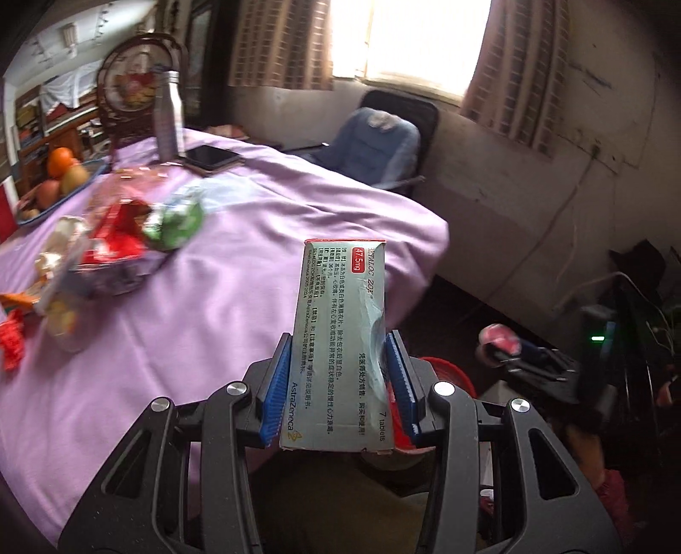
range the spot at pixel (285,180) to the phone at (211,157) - 194mm
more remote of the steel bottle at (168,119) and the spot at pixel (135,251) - The steel bottle at (168,119)
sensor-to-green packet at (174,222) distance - 203mm
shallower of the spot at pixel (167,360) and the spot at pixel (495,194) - The spot at pixel (167,360)
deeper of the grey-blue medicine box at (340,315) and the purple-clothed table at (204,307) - The purple-clothed table
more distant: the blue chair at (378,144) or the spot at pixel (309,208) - The blue chair at (378,144)
